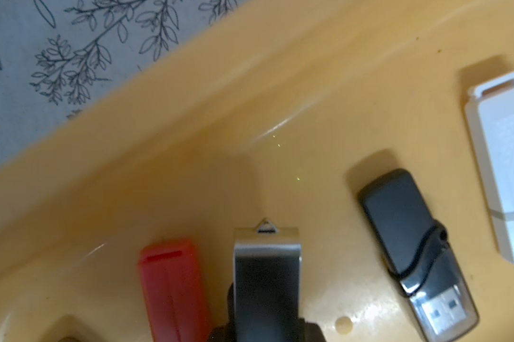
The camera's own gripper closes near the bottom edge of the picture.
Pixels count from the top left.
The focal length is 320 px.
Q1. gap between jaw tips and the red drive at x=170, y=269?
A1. The separation between the fingertips and the red drive at x=170, y=269 measures 3.3 centimeters.

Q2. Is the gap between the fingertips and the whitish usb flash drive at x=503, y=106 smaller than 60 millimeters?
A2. no

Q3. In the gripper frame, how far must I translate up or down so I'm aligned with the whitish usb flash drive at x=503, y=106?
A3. The up/down move of the end effector in its own frame that lines it up with the whitish usb flash drive at x=503, y=106 is 5.8 centimeters up.

